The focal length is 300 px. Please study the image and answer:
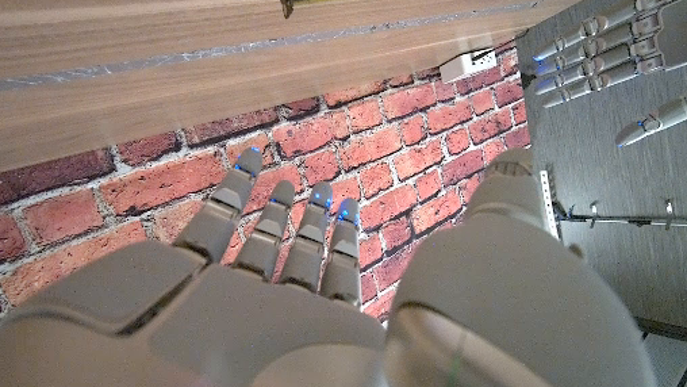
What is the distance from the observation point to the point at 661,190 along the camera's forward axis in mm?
1513

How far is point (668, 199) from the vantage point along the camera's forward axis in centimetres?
150.5

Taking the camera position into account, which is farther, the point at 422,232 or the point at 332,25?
the point at 422,232

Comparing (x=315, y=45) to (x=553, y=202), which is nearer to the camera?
(x=315, y=45)

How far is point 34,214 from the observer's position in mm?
398

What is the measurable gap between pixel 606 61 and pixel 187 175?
596 millimetres

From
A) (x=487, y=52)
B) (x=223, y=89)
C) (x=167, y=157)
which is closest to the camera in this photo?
(x=223, y=89)

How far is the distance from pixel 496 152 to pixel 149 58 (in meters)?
0.928

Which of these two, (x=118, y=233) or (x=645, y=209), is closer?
(x=118, y=233)

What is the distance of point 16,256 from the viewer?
38.4cm

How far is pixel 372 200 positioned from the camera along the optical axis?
700mm

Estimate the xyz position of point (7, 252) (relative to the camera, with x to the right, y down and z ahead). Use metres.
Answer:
(-0.462, 0.074, 0.380)

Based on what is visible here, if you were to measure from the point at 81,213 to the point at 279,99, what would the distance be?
353 millimetres

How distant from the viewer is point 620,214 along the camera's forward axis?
5.458 feet

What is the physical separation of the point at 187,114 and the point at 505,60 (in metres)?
0.934

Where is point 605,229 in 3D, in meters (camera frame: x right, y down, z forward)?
(1.420, 0.187, 1.737)

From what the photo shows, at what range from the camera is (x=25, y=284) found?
1.264ft

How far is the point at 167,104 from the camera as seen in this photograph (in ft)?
1.233

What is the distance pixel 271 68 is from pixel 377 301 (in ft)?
1.672

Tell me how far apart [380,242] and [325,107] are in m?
0.307

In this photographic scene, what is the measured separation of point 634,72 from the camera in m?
0.373

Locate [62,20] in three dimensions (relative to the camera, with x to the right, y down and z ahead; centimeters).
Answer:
(-17.5, -9.9, 18.3)

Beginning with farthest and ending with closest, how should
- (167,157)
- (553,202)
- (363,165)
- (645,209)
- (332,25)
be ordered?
(553,202)
(645,209)
(363,165)
(167,157)
(332,25)
